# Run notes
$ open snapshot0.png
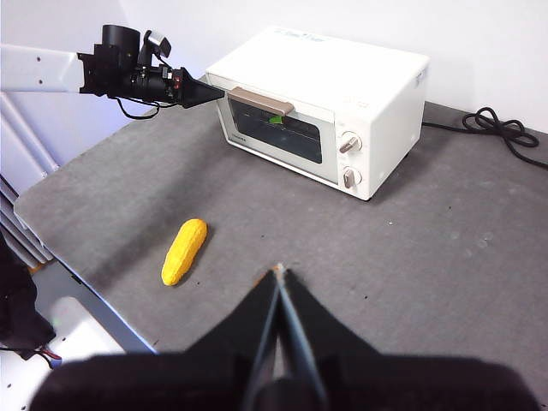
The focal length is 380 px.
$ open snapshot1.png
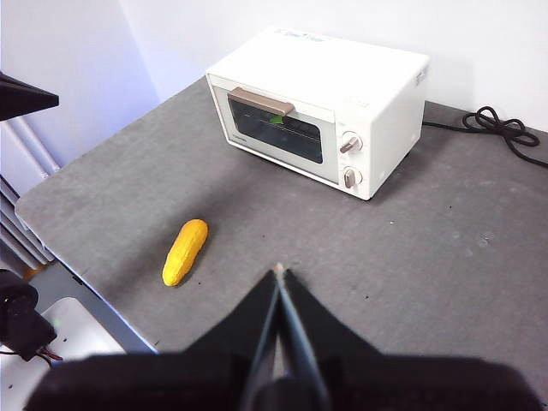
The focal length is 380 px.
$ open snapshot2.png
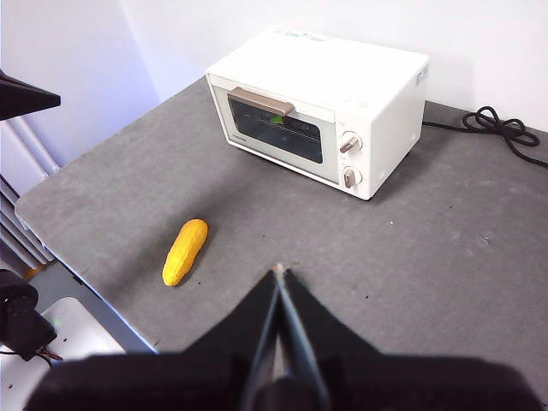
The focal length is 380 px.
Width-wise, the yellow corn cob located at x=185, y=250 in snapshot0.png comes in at 47 mm.
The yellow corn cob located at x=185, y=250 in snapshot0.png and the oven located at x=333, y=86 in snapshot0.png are 372 mm apart.
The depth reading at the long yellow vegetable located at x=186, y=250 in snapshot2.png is 663 mm.
